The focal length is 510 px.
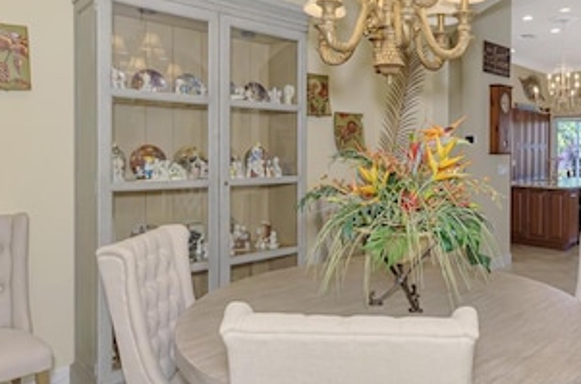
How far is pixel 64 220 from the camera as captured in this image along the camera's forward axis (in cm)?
300

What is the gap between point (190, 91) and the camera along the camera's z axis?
3.01 m

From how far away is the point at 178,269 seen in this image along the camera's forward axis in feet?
7.17

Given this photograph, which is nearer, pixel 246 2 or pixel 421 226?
pixel 421 226

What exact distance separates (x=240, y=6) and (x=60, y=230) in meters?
1.57

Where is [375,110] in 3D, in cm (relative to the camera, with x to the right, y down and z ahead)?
(75, -70, 425)

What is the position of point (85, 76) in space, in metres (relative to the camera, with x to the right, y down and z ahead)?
(-1.01, -0.61, 2.80)

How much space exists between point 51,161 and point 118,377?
3.80 ft

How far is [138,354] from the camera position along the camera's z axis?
1764mm

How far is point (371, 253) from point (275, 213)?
1.85 meters

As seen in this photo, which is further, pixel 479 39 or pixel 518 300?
pixel 479 39

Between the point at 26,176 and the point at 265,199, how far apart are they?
1.31m

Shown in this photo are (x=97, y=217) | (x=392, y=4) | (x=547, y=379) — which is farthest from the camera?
(x=97, y=217)

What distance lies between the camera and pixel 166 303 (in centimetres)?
209

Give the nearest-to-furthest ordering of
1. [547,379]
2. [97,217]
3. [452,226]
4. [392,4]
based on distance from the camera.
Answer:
[547,379] → [452,226] → [392,4] → [97,217]

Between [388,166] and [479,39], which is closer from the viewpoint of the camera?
[388,166]

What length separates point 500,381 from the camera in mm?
1227

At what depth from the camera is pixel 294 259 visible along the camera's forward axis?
3.48 m

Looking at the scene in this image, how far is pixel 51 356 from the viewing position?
2.48 meters

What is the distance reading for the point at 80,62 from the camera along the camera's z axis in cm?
287

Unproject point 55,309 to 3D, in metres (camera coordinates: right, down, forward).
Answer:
(-1.20, 0.60, 3.03)

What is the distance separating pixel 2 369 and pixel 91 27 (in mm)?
1567

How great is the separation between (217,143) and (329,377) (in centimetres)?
221
